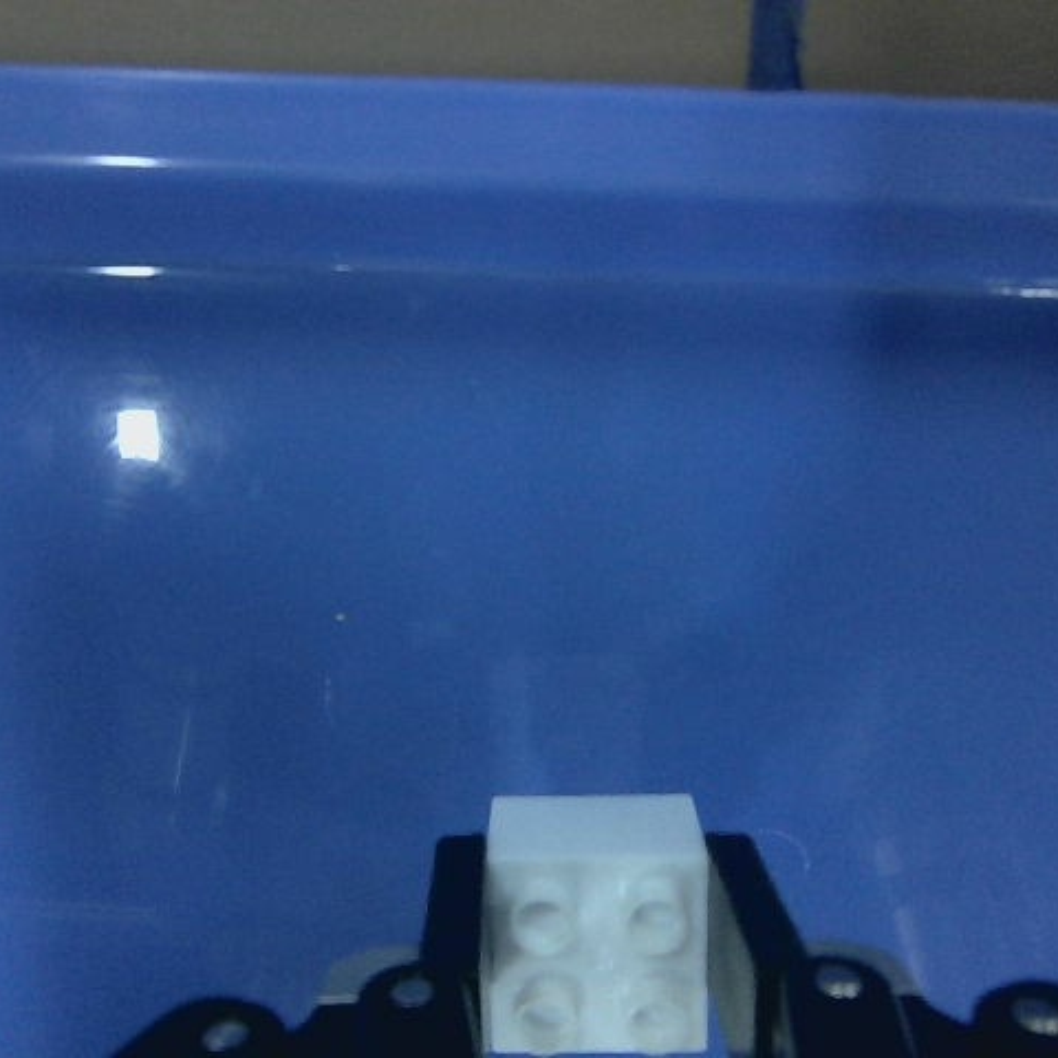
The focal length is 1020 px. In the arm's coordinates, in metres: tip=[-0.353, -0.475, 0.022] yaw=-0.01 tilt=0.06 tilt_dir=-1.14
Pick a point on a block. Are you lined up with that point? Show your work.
Block: pixel (598, 880)
Where the gripper would land: (592, 899)
Offset right in the picture ≈ -0.001 m
Offset up in the picture ≈ 0.012 m
Picture right, in the arm's axes = (cos(yaw), sin(yaw)) = (cos(-0.01), sin(-0.01)) = (1.000, -0.010)
Picture up, in the arm's axes = (-sin(yaw), cos(yaw)) = (0.010, 1.000)
Move = offset right · picture right + offset up · picture up = -0.001 · (1.000, -0.010) + 0.012 · (0.010, 1.000) = (-0.001, 0.012) m
Goal = tip + move = (-0.353, -0.475) + (-0.001, 0.012) = (-0.354, -0.463) m
Distance to move = √((-0.001)² + 0.012²) = 0.012 m
Lined up (within 0.02 m)? 0.012 < 0.02, so yes
